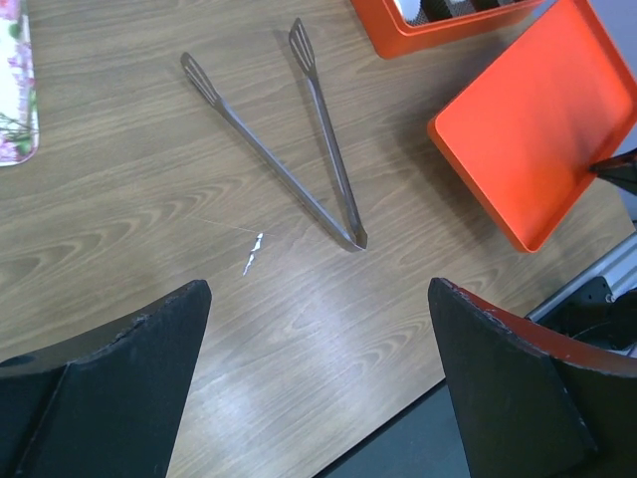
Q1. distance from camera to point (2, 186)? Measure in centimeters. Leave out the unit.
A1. 32.8

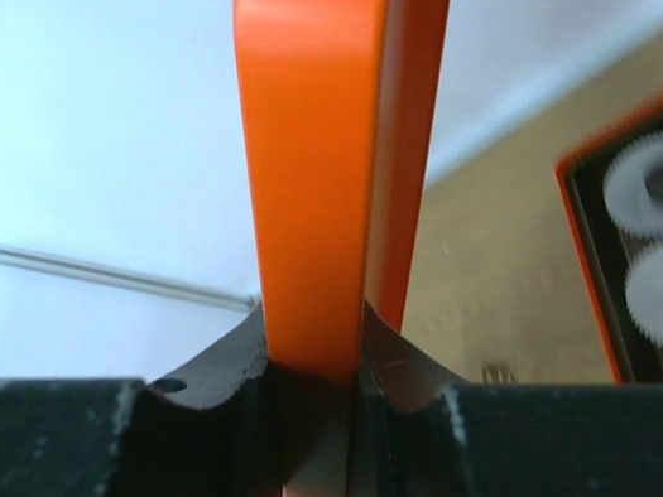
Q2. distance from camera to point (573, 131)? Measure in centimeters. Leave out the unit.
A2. 45.7

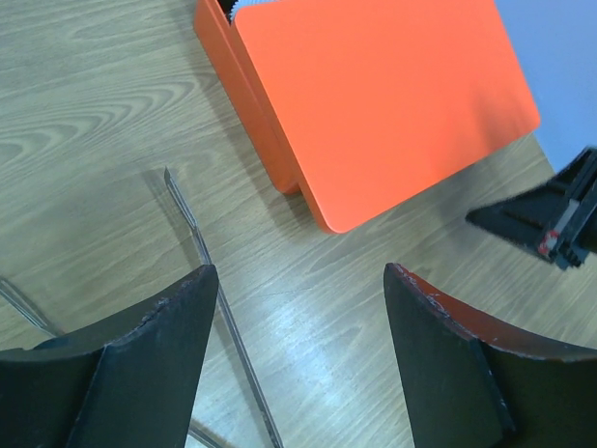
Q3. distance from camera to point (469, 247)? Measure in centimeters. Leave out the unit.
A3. 43.2

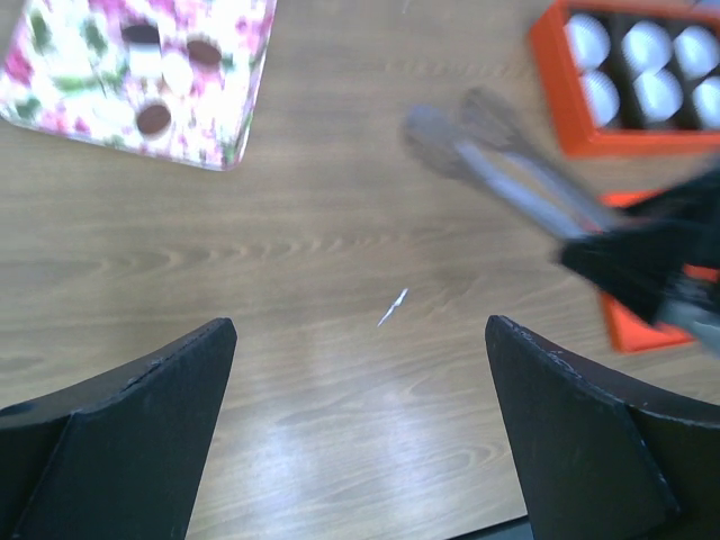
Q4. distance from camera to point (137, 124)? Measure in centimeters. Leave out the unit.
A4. 41.3

